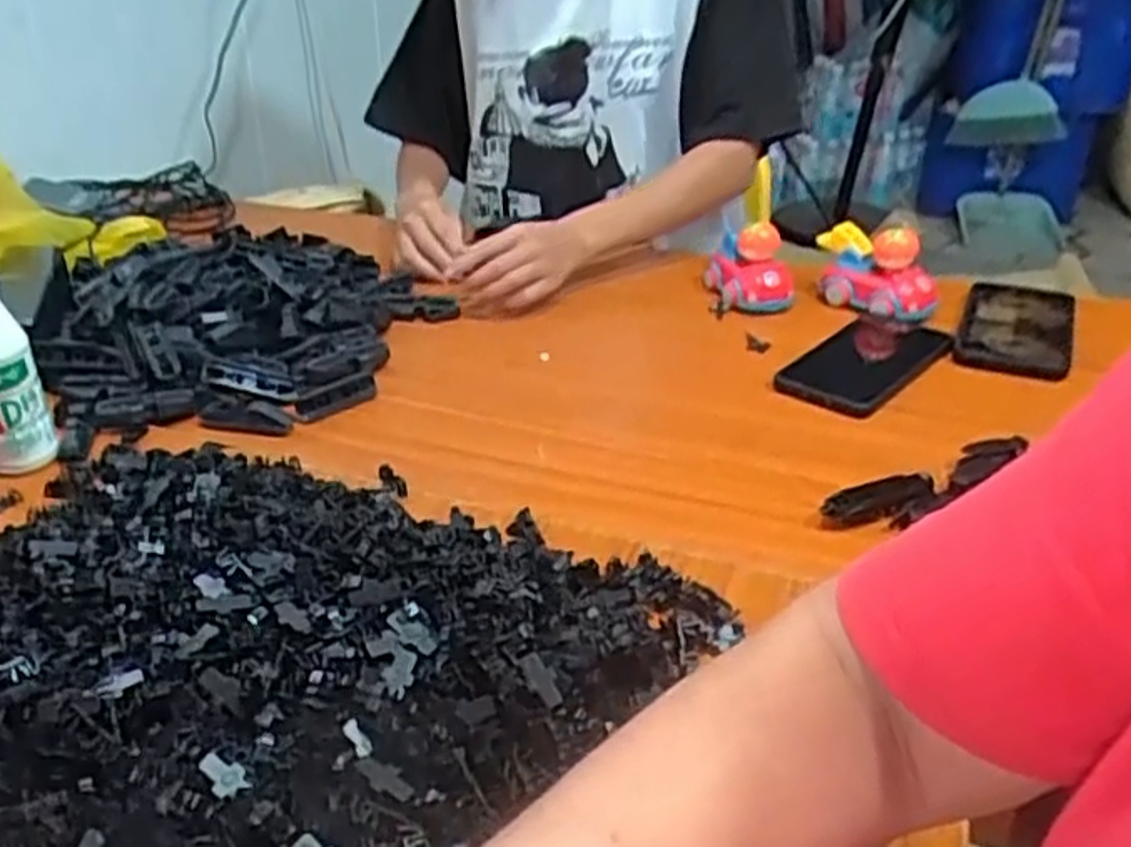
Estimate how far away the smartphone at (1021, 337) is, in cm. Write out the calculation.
Edge pixels: (958, 324), (1074, 344)
Real span across the line of sight ≈ 10.0 cm
Apparent span = √((1074 - 958)² + (344 - 324)²) = 118 px
Focal length ≈ 990 px
Depth = focal length · real span / apparent span = 990 · 10.0 / 118 = 83.9 cm
